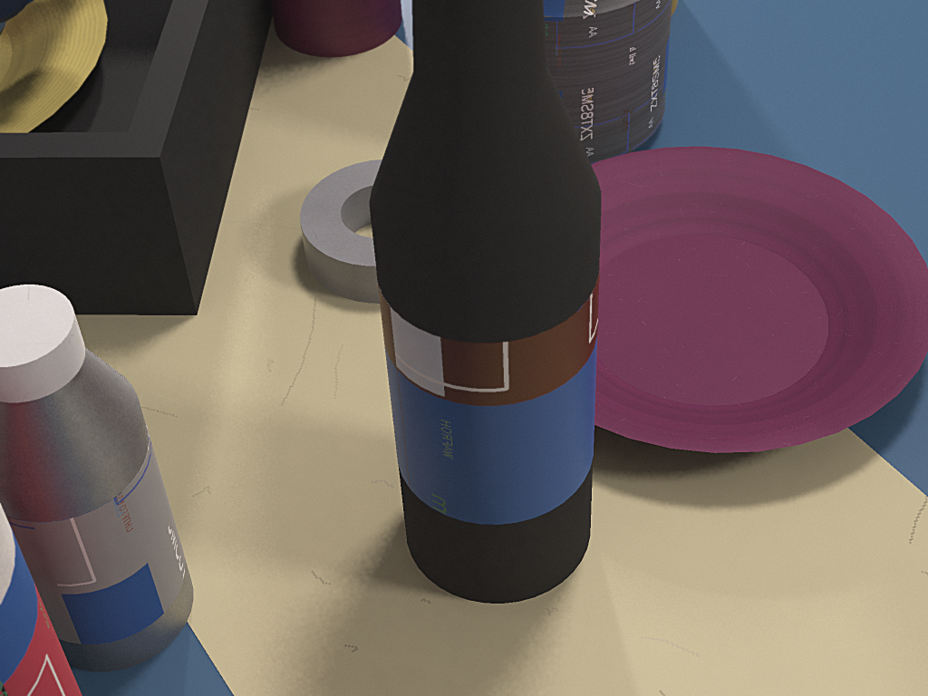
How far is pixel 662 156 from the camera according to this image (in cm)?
57.9

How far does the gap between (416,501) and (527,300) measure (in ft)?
0.32

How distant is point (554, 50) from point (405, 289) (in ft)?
0.70

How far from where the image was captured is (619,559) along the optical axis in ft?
1.53

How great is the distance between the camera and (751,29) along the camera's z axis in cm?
67.2

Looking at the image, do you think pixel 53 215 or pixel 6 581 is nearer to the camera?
pixel 6 581

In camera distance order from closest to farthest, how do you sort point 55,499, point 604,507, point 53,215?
point 55,499 → point 604,507 → point 53,215

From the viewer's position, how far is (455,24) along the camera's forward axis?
32.7 centimetres

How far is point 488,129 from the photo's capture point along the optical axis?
343 millimetres

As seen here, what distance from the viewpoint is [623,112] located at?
58.6 cm

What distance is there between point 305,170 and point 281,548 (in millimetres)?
195

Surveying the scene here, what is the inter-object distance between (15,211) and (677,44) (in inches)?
12.05

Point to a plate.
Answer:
[748, 301]

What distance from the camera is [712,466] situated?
0.49 metres

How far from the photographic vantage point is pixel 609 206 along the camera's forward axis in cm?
57.0

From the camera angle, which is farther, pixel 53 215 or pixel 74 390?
pixel 53 215

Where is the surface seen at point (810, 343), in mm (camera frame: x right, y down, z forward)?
(123, -1, 525)

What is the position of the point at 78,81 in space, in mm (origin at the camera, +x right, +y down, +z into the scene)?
(-166, -115, 635)
